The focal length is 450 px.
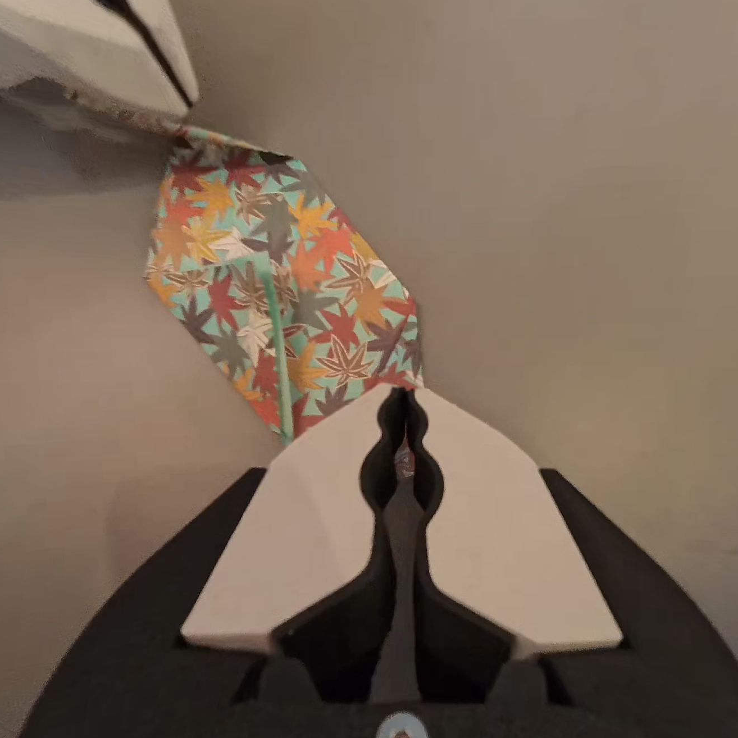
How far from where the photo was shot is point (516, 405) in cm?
15.1

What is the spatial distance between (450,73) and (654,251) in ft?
0.333

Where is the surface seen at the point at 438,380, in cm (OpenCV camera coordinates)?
(2.5, 0.5, 15.7)

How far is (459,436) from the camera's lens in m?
0.101

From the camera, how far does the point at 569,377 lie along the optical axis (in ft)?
0.499

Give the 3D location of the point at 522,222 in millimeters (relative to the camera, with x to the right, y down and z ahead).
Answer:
(57, -52, 168)

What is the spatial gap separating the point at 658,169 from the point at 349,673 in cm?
20.7

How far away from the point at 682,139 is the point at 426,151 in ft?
0.309

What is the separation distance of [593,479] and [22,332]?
0.676 feet

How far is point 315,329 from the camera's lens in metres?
0.166

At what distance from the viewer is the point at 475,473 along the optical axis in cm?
8.9

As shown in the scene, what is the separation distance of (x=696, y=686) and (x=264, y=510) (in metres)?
0.071

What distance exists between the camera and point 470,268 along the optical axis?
166 mm

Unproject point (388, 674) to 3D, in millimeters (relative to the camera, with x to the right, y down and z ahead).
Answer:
(7, 99, 133)

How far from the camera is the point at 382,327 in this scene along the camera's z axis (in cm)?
16.3

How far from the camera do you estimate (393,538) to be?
14.4 centimetres

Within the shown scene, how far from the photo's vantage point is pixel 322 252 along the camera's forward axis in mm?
173
